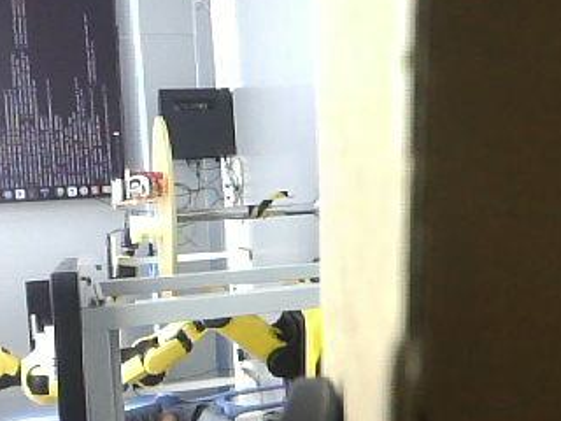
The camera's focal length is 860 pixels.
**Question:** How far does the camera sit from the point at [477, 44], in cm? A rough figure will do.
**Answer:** The point at [477, 44] sits about 8 centimeters away.

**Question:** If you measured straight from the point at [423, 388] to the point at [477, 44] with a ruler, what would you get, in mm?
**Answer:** Somewhere around 33 millimeters.

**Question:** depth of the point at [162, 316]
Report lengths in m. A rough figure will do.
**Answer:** It's roughly 1.28 meters from the lens.

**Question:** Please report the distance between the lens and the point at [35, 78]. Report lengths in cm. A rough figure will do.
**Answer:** 412 centimeters from the camera.

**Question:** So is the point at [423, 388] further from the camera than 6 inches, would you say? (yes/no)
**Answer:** No

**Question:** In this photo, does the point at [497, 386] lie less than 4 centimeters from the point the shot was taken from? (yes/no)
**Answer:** No

